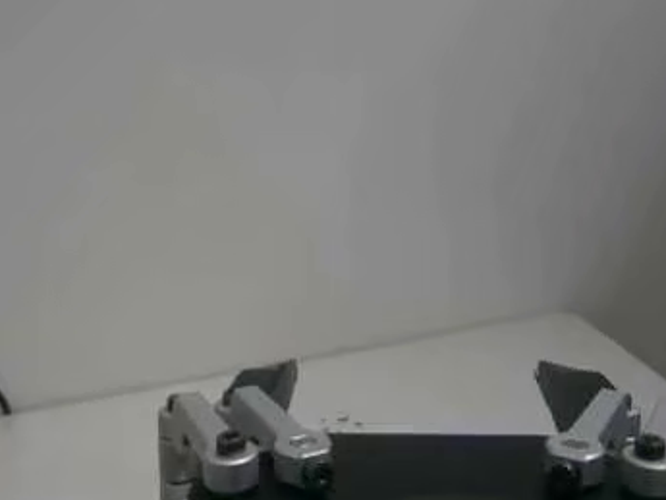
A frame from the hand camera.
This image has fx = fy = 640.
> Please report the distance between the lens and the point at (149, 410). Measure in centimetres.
66.0
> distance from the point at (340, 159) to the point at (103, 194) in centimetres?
24.7
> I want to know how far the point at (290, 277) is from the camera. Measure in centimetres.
70.2
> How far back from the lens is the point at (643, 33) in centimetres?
68.1
